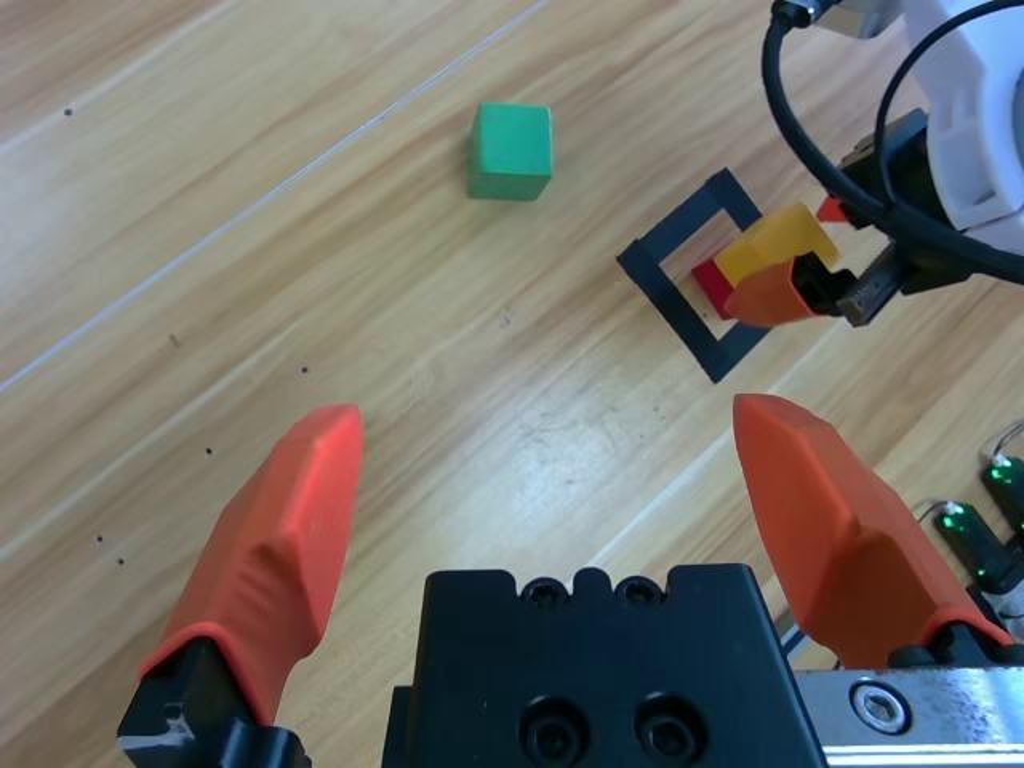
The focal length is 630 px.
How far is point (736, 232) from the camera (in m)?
0.41
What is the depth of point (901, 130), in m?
0.24
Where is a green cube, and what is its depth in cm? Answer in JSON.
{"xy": [509, 144], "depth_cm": 34.3}
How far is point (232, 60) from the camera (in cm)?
35.6
